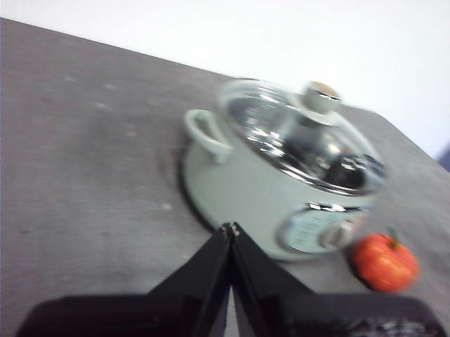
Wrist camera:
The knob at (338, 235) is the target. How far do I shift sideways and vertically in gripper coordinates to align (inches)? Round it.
5 in right and 5 in down
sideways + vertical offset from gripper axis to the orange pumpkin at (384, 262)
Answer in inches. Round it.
8 in right and 7 in down
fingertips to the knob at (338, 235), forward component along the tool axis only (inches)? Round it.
7 in
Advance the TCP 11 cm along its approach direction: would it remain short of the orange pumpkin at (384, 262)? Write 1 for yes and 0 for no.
1
